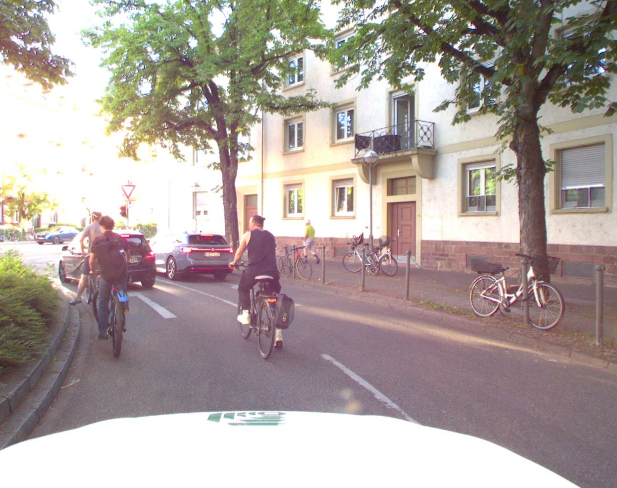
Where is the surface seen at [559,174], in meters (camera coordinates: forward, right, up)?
(13.35, 6.29, 1.78)

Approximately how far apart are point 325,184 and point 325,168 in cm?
66

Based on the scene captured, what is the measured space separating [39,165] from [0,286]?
151 ft

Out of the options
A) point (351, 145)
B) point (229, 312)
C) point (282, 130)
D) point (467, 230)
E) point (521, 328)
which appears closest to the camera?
point (521, 328)

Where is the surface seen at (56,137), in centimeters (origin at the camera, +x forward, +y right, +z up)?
(5414, -3067, 1273)

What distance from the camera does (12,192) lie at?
45315mm

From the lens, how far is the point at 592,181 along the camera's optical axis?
12.7m

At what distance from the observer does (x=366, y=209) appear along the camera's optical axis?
63.4 feet

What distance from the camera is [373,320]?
8497 mm

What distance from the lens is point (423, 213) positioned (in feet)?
56.5

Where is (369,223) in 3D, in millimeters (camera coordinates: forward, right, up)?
(19239, 2221, 793)

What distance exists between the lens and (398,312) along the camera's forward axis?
9.39m

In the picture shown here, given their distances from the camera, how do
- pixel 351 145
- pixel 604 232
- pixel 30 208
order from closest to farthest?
pixel 604 232 → pixel 351 145 → pixel 30 208

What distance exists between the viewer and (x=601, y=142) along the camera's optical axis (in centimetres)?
1245

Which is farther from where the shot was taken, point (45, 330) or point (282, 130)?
point (282, 130)

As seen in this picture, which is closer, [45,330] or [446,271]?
[45,330]

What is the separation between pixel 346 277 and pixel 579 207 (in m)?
6.04

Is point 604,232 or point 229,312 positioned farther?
point 604,232

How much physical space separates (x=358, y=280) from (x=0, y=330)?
10.3m

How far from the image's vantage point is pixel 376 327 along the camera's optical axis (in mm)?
7831

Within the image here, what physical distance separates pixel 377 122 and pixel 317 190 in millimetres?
4047

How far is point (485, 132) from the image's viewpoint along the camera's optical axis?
15122mm

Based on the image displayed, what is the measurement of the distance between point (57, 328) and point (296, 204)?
17.1 meters
